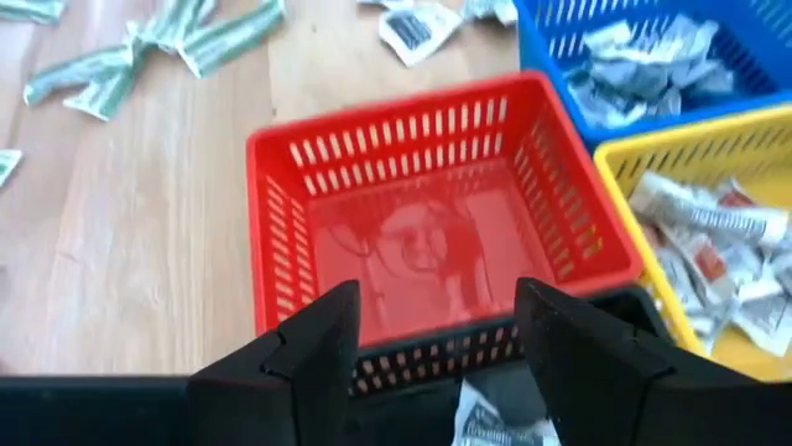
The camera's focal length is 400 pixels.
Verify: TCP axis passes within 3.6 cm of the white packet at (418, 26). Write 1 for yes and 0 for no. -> 0
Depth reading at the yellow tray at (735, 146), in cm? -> Somewhere near 19.1 cm.
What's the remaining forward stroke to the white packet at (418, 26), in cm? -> 23.6 cm ahead.
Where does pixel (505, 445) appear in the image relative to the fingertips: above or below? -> In the image, pixel (505, 445) is below the fingertips.
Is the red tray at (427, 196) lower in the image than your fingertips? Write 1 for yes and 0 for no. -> 0.
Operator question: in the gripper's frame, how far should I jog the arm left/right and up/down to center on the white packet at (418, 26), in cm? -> Move 0.5 cm right and 9.0 cm up.
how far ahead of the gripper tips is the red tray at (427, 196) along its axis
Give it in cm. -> Around 13.1 cm forward.
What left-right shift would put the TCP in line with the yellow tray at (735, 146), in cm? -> Approximately 15.2 cm right.
